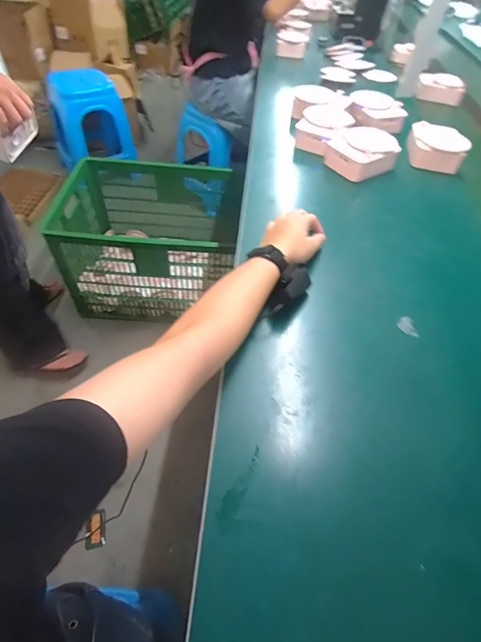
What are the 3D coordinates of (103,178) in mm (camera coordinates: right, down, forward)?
(-536, -556, 1350)

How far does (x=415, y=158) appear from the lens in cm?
73.6

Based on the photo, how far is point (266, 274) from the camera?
44.1 cm

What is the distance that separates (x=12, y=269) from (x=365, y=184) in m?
0.934

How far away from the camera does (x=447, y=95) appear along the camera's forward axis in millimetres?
1018

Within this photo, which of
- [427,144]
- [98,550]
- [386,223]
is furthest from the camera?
[98,550]

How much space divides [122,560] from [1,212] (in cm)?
94.4

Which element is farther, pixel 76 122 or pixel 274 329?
pixel 76 122

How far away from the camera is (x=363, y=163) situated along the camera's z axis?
67.0 centimetres

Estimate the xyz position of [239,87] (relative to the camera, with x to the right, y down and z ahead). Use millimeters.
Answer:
(-3, -948, 1402)

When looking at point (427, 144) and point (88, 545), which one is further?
point (88, 545)

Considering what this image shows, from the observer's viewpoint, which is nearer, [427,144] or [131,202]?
[427,144]

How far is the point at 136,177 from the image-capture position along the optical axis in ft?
4.518

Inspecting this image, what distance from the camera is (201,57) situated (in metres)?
1.458

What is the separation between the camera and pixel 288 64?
1204 mm

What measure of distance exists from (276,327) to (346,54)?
4.049 feet

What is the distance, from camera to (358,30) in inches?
54.72

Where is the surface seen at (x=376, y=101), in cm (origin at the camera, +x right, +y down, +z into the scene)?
(32.5, -52.2, 82.4)

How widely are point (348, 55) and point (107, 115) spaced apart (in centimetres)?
124.3

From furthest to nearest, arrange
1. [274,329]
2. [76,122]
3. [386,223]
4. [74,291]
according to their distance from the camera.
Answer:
1. [76,122]
2. [74,291]
3. [386,223]
4. [274,329]

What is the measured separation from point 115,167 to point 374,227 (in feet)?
3.637

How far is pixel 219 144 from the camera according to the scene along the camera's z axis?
157.0 centimetres

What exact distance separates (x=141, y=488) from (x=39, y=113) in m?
2.250
